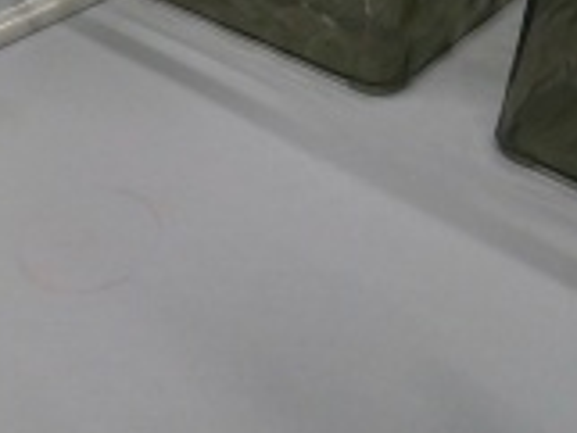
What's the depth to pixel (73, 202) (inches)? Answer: roughly 8.6in
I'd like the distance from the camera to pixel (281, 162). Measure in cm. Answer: roughly 22.7cm
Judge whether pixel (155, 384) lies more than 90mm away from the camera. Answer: yes
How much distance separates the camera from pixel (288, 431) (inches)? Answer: roughly 6.6in
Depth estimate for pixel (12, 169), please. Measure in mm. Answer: roughly 227mm
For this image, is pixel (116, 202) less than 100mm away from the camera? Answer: no
